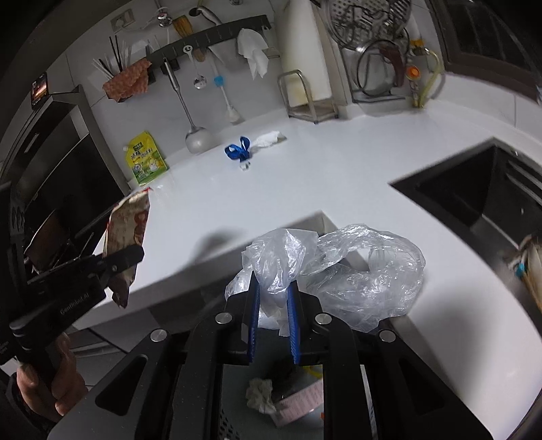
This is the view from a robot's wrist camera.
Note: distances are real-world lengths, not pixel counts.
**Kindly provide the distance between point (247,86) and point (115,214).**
66.7 cm

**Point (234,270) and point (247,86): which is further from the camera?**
point (247,86)

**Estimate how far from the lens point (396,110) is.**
47.7 cm

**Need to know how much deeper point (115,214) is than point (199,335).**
8.1 cm

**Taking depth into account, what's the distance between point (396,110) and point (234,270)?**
64.2 cm

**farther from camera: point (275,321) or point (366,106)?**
point (366,106)

